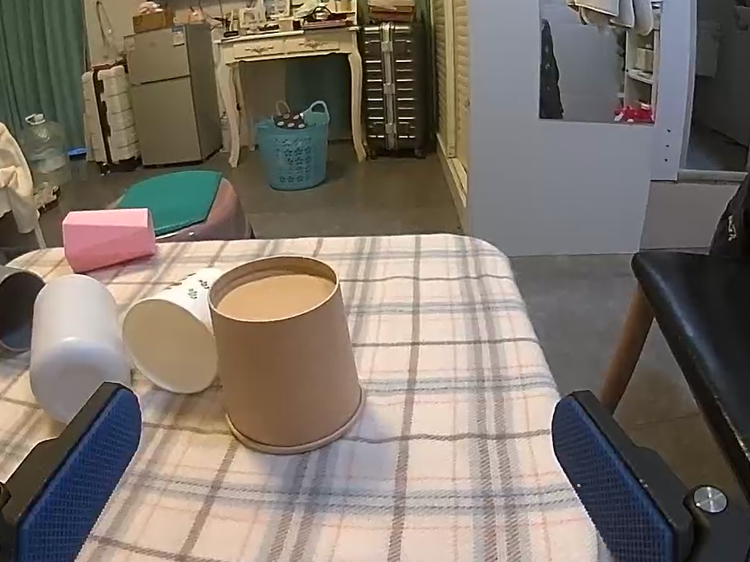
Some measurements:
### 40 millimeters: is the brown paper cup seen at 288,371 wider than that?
Yes.

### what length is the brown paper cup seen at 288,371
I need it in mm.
117 millimeters.

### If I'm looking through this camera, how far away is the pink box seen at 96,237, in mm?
478 millimeters.

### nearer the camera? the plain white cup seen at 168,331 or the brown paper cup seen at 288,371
The brown paper cup.

